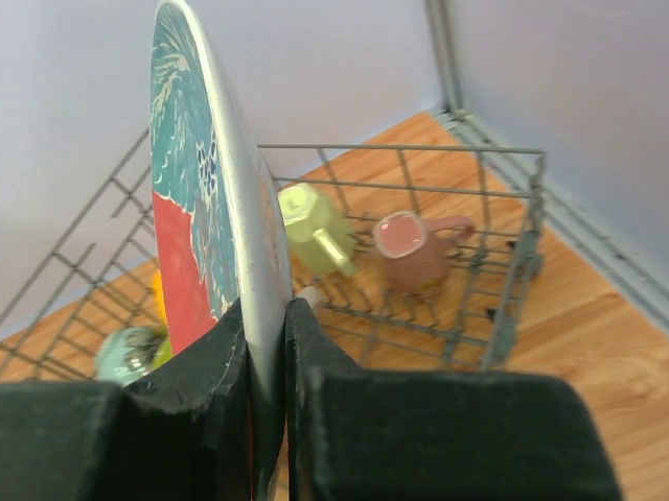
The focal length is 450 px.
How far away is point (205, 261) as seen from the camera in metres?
0.224

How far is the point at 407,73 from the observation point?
2.533ft

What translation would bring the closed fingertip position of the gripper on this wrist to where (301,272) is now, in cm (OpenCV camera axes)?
(-2.9, 1.6, 51.3)

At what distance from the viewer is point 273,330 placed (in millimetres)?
105

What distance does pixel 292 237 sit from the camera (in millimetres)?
539

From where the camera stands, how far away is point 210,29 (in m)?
0.615

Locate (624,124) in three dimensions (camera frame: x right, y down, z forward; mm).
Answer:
(294, -128, 483)

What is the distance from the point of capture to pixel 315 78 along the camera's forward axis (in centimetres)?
71.9

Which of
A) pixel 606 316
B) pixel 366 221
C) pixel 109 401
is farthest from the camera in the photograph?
pixel 366 221

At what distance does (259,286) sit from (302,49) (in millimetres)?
663

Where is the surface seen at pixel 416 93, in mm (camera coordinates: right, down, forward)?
(142, -277, 803)

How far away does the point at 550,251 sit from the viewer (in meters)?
0.566

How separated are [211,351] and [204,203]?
0.441ft

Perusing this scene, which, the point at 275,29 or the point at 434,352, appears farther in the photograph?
the point at 275,29

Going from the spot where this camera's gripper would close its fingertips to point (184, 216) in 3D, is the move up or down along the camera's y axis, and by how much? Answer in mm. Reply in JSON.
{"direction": "up", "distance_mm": 36}

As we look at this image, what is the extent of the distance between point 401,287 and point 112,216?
531 mm

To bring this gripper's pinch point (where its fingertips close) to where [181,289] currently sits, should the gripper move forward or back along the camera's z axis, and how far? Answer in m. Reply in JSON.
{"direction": "forward", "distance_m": 0.110}

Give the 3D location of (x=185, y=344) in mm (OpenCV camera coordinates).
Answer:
(-86, 55, 253)

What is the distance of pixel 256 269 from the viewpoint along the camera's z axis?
0.101m

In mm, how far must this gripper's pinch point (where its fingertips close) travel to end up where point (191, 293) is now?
115

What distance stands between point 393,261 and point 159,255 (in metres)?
0.253

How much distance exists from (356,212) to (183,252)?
1.586 ft

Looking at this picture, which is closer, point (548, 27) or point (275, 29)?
point (548, 27)

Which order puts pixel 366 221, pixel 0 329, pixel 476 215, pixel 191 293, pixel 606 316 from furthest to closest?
1. pixel 0 329
2. pixel 366 221
3. pixel 476 215
4. pixel 606 316
5. pixel 191 293

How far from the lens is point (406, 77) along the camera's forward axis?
775 millimetres

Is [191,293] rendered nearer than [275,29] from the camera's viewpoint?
Yes

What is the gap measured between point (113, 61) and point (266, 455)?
65.6 centimetres
